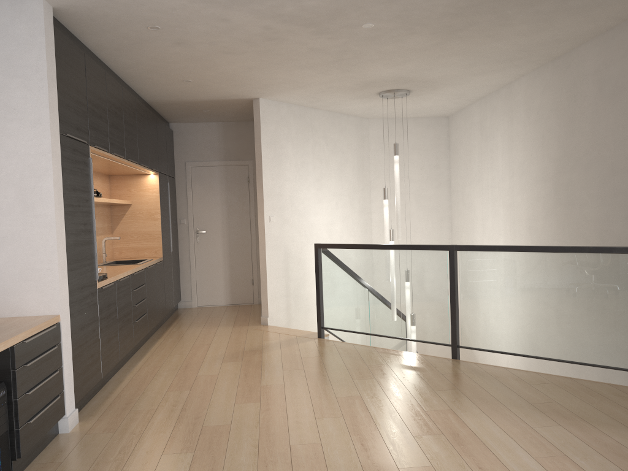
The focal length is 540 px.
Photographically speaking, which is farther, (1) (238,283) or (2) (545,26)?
(1) (238,283)

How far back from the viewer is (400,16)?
3.88 m

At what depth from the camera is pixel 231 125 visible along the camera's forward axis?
7.95 meters

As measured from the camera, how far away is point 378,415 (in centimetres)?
352

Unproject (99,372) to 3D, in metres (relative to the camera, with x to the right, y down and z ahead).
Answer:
(-1.62, 1.04, 4.12)

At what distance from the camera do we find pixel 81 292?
379 cm

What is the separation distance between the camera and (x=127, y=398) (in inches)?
159

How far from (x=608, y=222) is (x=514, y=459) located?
97.4 inches

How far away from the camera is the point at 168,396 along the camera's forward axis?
4049 mm

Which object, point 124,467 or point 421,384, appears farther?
point 421,384

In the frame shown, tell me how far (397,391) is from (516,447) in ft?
3.64

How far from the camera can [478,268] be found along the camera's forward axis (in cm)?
460

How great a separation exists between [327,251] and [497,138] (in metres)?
2.61

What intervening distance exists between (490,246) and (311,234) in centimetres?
302

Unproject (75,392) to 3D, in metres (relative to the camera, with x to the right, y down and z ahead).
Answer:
(-1.58, 1.04, 3.61)

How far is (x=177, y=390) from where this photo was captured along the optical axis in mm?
4189

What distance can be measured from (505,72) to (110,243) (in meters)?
4.87

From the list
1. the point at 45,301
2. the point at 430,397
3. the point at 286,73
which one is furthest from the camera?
the point at 286,73

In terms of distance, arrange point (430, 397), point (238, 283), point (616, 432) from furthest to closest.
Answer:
point (238, 283) → point (430, 397) → point (616, 432)

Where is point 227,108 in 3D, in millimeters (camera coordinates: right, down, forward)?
(-1099, -1624, 6939)

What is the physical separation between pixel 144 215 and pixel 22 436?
4117 mm

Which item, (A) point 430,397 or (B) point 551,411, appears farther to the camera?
(A) point 430,397

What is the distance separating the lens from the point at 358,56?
4843mm
